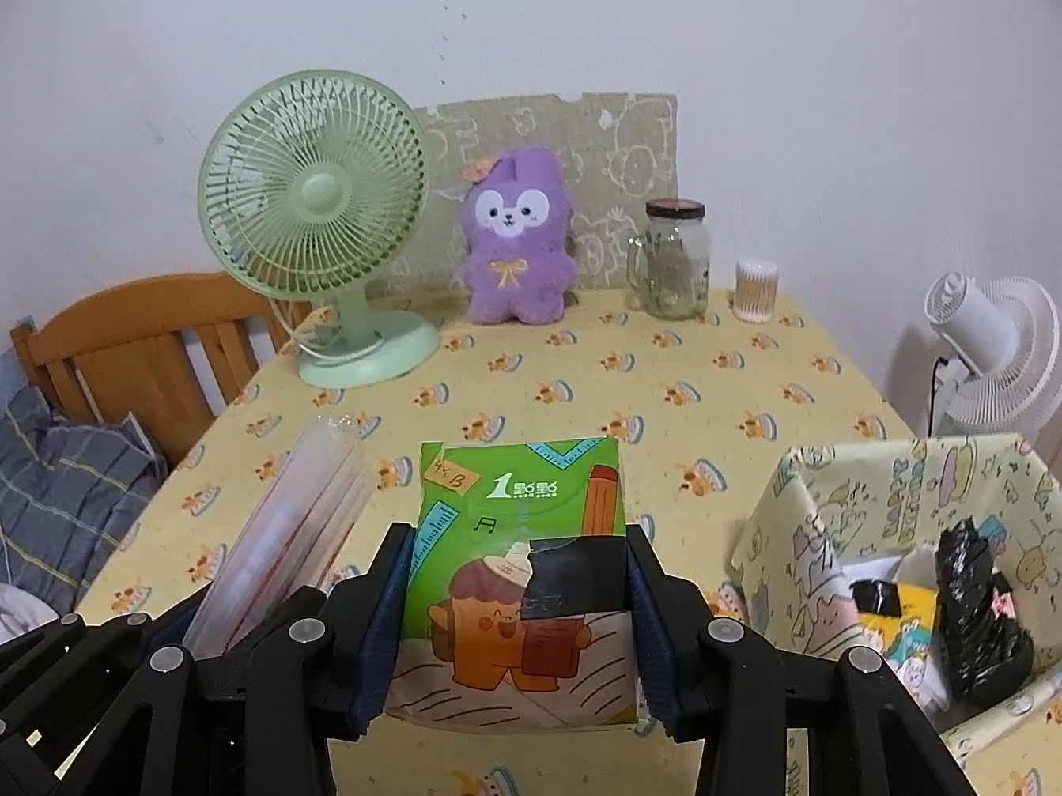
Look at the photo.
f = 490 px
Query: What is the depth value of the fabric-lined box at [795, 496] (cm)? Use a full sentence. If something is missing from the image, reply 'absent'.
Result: Along the camera's viewing axis, the fabric-lined box at [795, 496] is 18.0 cm out.
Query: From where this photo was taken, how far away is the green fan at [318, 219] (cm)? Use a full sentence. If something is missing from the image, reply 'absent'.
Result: Relative to the camera, the green fan at [318, 219] sits at a depth of 36.3 cm.
